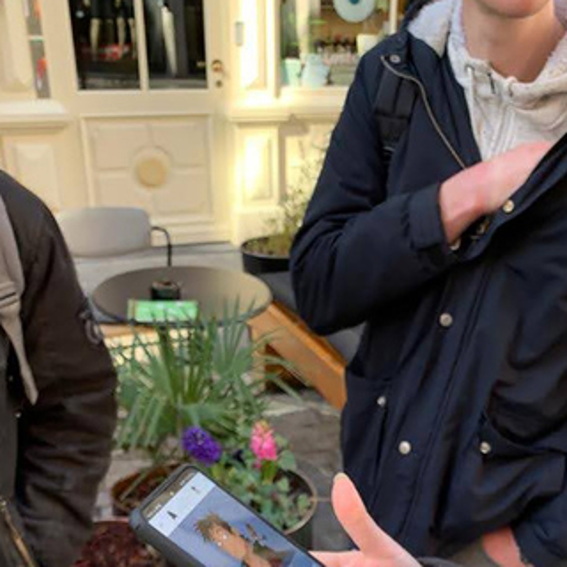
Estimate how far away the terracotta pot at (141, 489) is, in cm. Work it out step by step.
Edges: (117, 516), (173, 462)
True size: about 24.2 cm
Size in the image = sqrt((173 - 117)^2 + (516 - 462)^2) = 78 px
Focal length: about 720 px
Distance from the camera = focal length * true size / size in the image = 720 * 24.2 / 78 = 223.4 cm
